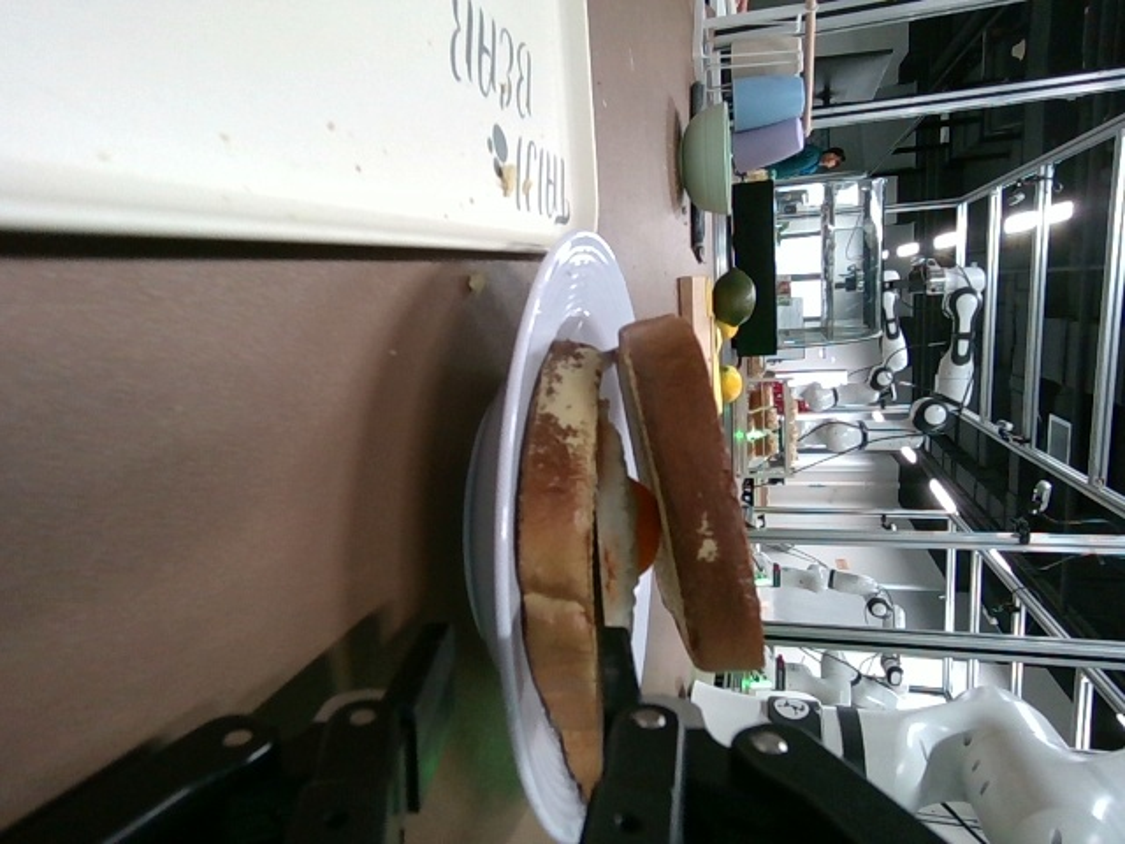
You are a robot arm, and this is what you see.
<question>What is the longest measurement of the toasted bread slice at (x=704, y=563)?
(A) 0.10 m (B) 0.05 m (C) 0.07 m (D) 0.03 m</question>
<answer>(A) 0.10 m</answer>
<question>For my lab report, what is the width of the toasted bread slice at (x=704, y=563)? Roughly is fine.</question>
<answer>0.02 m</answer>
